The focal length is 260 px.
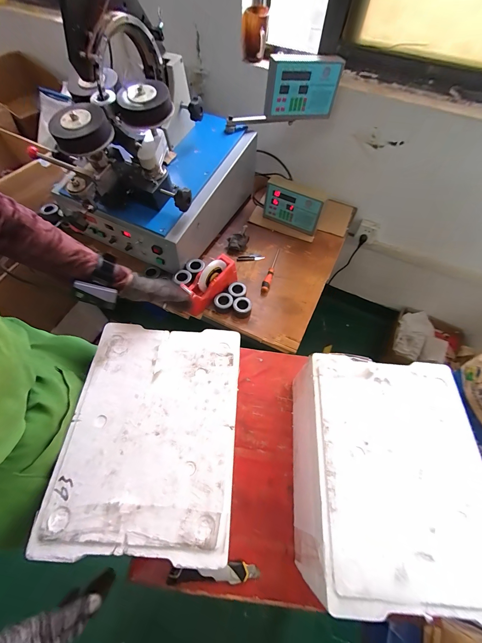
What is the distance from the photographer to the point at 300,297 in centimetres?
89.6

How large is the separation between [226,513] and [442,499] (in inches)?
13.55

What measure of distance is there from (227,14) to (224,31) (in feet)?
0.202

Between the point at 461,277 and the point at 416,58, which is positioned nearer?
the point at 416,58

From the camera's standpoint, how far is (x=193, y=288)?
83.1 cm

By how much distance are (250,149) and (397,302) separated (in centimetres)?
110.9

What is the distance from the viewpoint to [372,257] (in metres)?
1.295

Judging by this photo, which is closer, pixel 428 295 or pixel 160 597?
pixel 160 597

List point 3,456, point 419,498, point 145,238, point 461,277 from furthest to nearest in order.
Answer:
point 461,277 > point 145,238 > point 419,498 > point 3,456

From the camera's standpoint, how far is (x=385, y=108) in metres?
0.864

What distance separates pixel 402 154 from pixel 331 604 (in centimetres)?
124.1

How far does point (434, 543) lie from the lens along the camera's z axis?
391 mm

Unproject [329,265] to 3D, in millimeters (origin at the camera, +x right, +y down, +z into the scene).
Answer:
(332, -210, 974)

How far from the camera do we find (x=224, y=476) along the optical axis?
1.388 feet

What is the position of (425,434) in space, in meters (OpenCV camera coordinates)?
(0.328, 0.201, 0.464)

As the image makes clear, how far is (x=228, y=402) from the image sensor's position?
1.584 ft

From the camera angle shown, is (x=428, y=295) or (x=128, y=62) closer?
(x=128, y=62)

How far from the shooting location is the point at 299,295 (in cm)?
90.2

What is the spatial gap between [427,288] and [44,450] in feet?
5.139

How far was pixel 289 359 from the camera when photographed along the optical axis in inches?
28.64

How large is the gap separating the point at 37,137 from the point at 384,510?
170.3 centimetres

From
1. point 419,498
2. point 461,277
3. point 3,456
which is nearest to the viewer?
point 3,456

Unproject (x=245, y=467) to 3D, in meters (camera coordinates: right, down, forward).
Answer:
(0.011, 0.335, 0.597)
